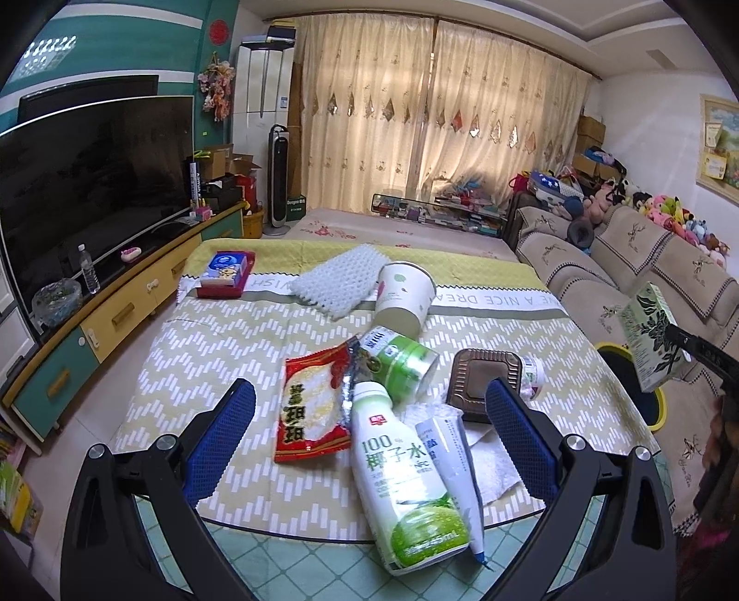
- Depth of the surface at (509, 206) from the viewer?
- Roughly 242.7 centimetres from the viewpoint.
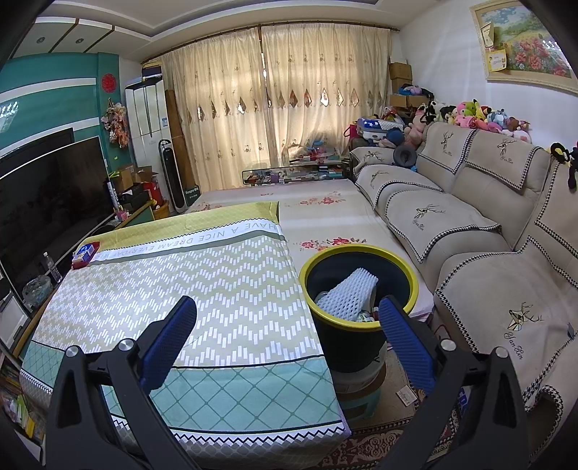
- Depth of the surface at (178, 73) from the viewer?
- Roughly 215.7 centimetres from the viewpoint.
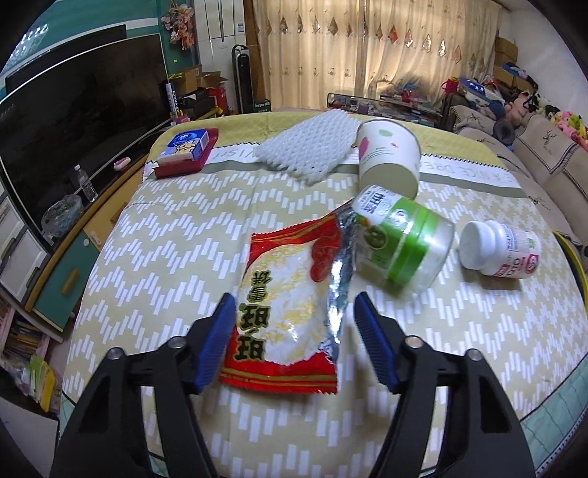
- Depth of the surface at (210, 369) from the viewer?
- Roughly 7.1 centimetres from the viewpoint.
